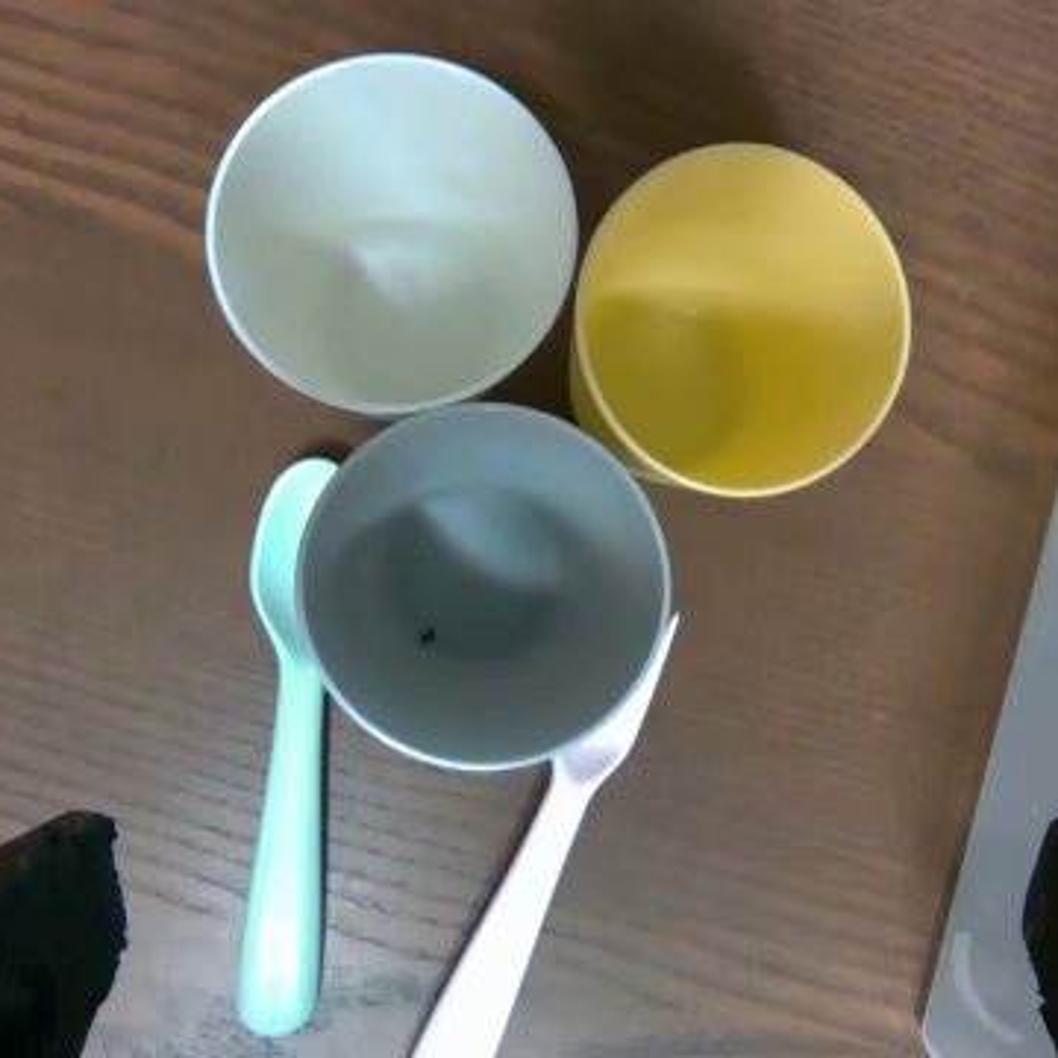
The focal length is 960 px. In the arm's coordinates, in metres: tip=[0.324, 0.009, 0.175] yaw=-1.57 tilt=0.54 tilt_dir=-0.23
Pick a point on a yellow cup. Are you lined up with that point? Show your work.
Yellow cup: at (742, 295)
Spot straight below the gripper: (480, 710)
Offset right in the image ≈ 0.075 m
Offset up in the image ≈ 0.113 m
Image right, in the arm's axes = (cos(yaw), sin(yaw)) = (cos(-1.57), sin(-1.57)) = (0.001, -1.000)
Image up, in the arm's axes = (-sin(yaw), cos(yaw)) = (1.000, 0.001)
Move = offset right * image right + offset up * image up = 0.075 * (0.001, -1.000) + 0.113 * (1.000, 0.001) = (0.113, -0.075) m
New position = tip + move = (0.324, 0.009) + (0.113, -0.075) = (0.437, -0.066) m
Length of the move = sqrt(0.113^2 + (-0.075)^2) = 0.136 m
Lined up (within 0.02 m)? 0.136 >= 0.02, so no
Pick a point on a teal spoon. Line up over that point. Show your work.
Teal spoon: at (277, 983)
Spot straight below the gripper: (480, 710)
Offset right in the image ≈ -0.052 m
Offset up in the image ≈ -0.082 m
Image right, in the arm's axes = (cos(yaw), sin(yaw)) = (cos(-1.57), sin(-1.57)) = (0.001, -1.000)
Image up, in the arm's axes = (-sin(yaw), cos(yaw)) = (1.000, 0.001)
Move = offset right * image right + offset up * image up = -0.052 * (0.001, -1.000) + (-0.082) * (1.000, 0.001) = (-0.082, 0.052) m
New position = tip + move = (0.324, 0.009) + (-0.082, 0.052) = (0.242, 0.061) m
Length of the move = sqrt((-0.082)^2 + 0.052^2) = 0.097 m
Lined up before moving (within 0.02 m)? 0.097 >= 0.02, so no
